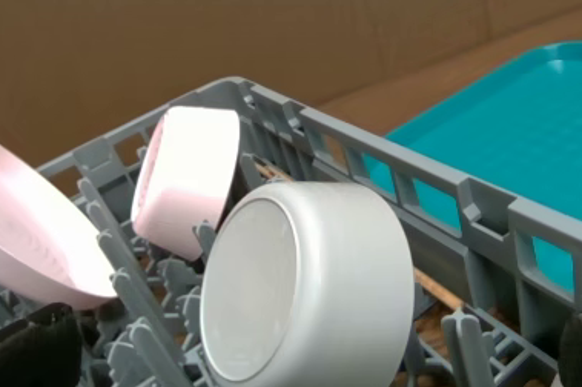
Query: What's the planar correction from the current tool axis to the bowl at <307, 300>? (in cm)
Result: 0.5 cm to the left / 6.0 cm down.
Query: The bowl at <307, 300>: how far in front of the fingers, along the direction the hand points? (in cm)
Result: 7.5 cm.
